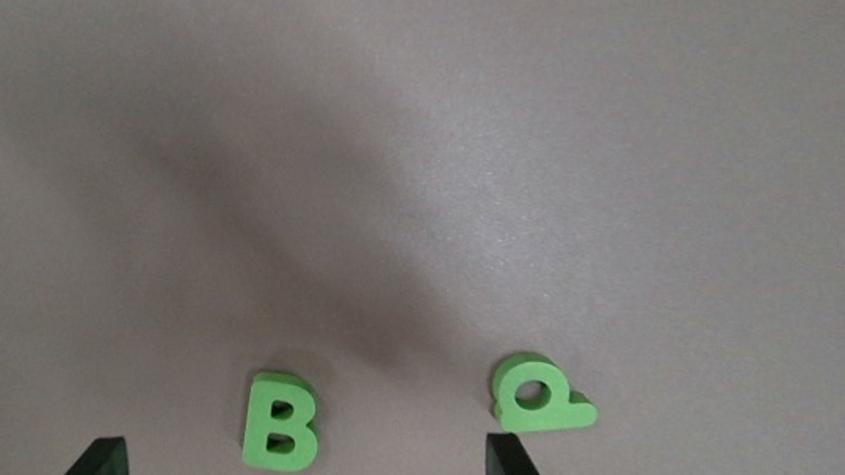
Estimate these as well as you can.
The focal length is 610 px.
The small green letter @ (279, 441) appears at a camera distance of 209 millimeters.
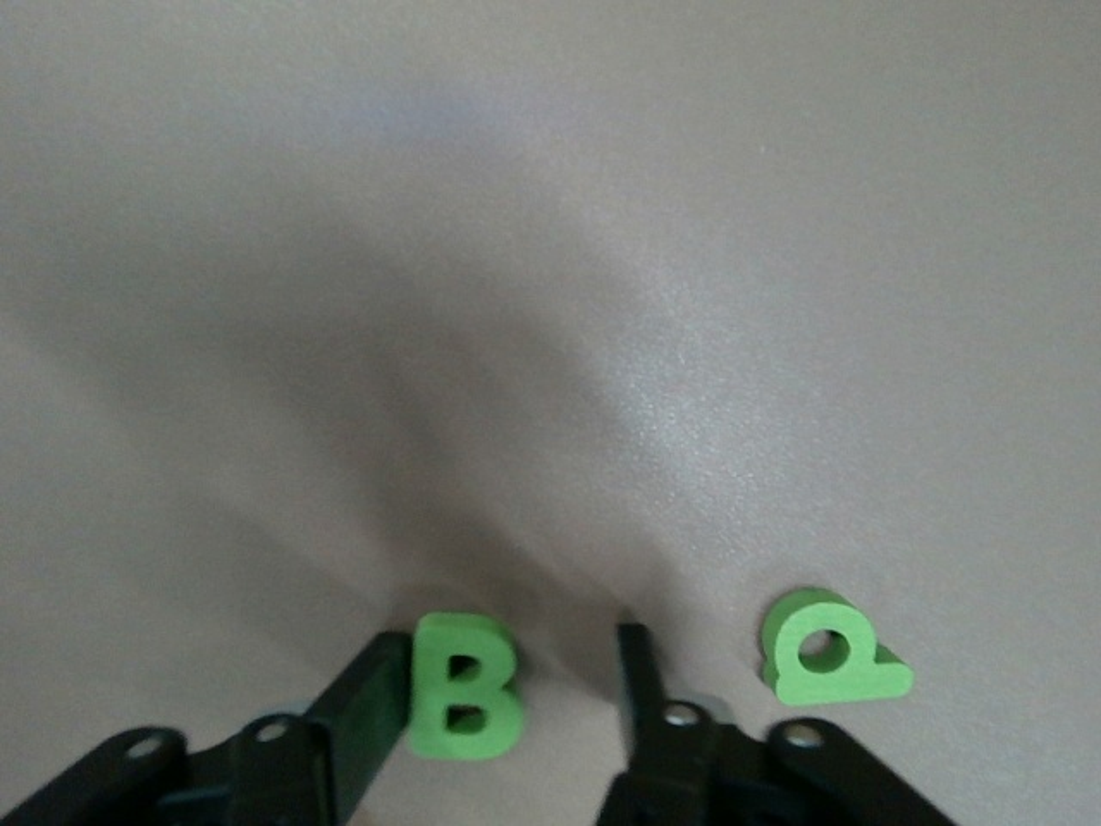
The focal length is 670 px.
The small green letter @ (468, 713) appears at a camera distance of 148 millimeters.
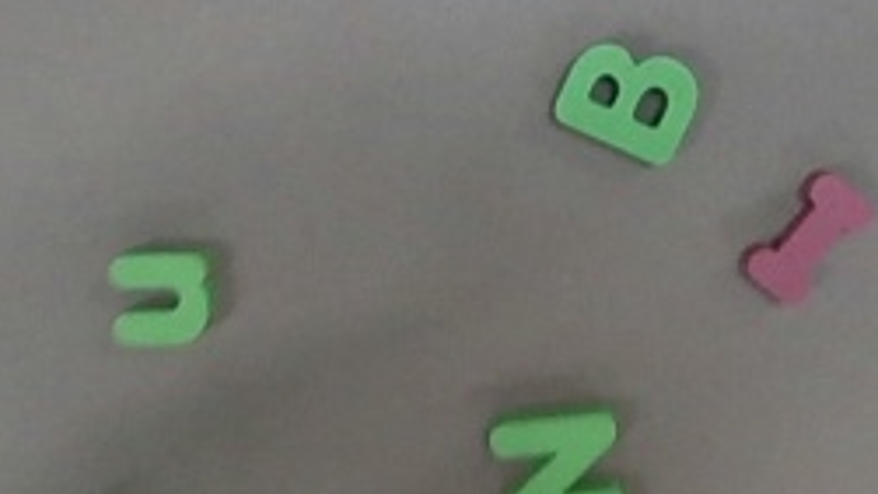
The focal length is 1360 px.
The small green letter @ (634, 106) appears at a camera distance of 330 millimeters.
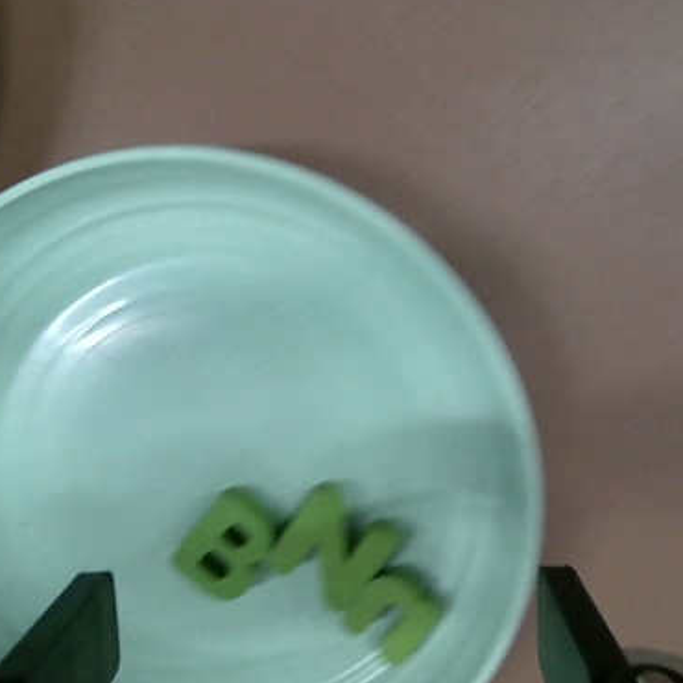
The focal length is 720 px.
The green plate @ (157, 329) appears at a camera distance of 216 millimeters.
